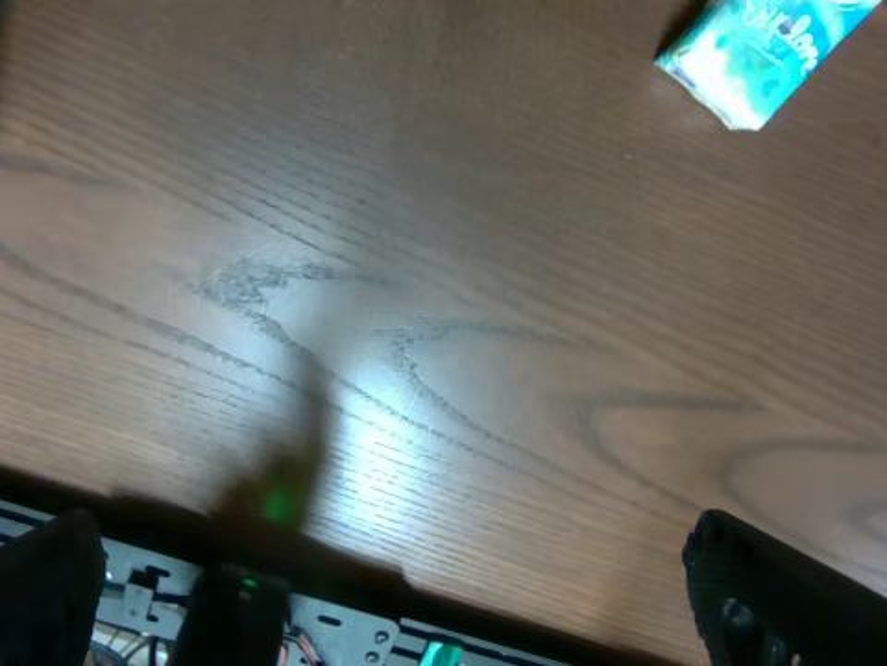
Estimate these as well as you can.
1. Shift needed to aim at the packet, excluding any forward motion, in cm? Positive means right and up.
[15.2, 7.1]
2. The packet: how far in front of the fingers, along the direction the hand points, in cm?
20.2
